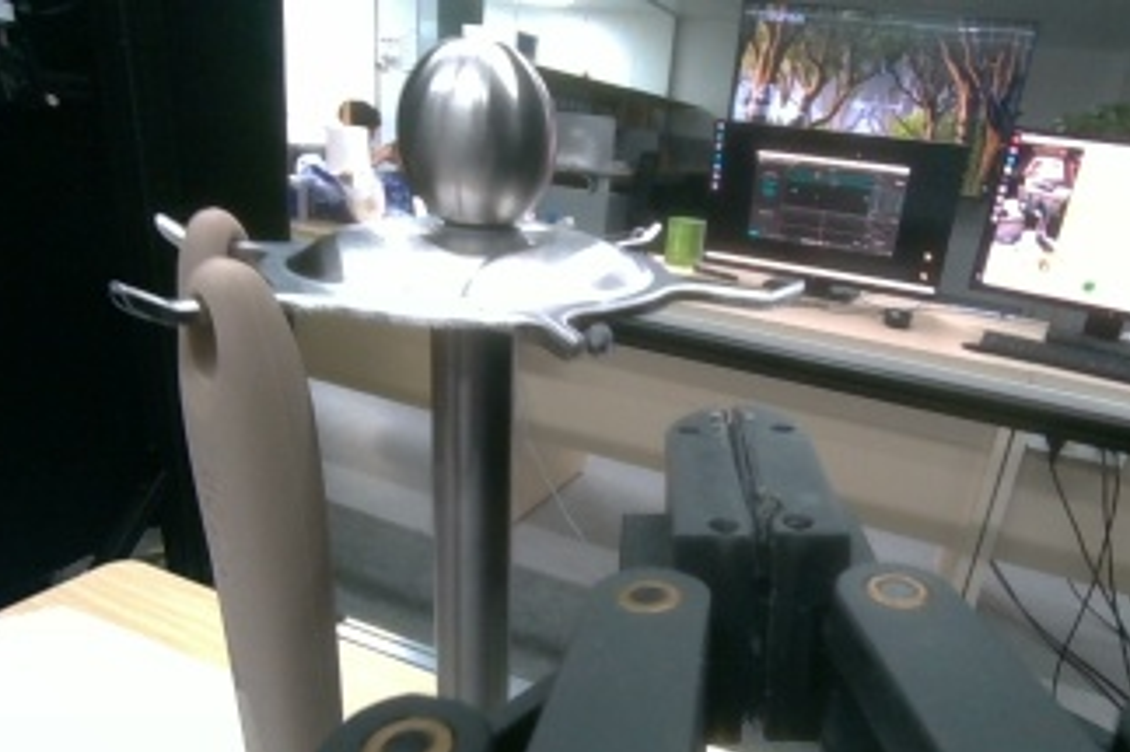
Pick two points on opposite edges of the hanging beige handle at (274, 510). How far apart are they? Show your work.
True size ≈ 2.2 cm
Edges: (204, 522), (324, 502)
Size in pixels = sqrt((324 - 204)^2 + (522 - 502)^2) = 122 px
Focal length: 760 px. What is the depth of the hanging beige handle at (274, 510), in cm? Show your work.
Depth = focal length * true size / size in pixels = 760 * 2.2 / 122 = 13.7 cm
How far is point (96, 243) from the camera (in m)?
1.35
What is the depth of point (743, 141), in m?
1.85
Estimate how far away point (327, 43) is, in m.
4.27
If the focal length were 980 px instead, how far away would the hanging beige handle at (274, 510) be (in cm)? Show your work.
Depth = focal length * true size / size in pixels = 980 * 2.2 / 122 = 17.7 cm
